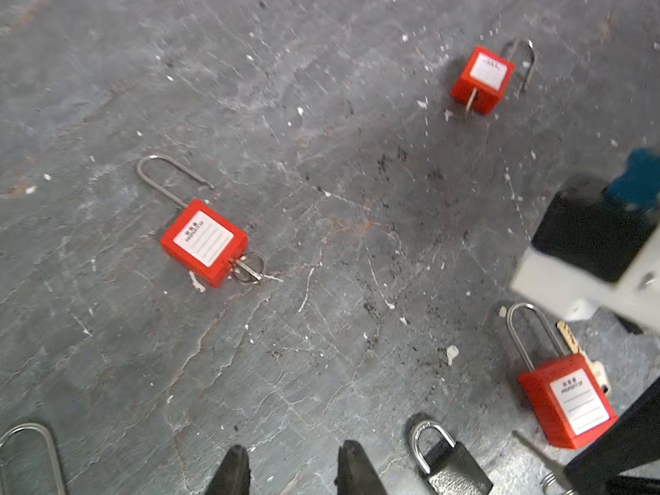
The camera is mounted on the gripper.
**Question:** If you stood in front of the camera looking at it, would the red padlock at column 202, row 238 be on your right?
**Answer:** Yes.

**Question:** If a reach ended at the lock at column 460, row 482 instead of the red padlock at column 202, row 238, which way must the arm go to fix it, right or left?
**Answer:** Left.

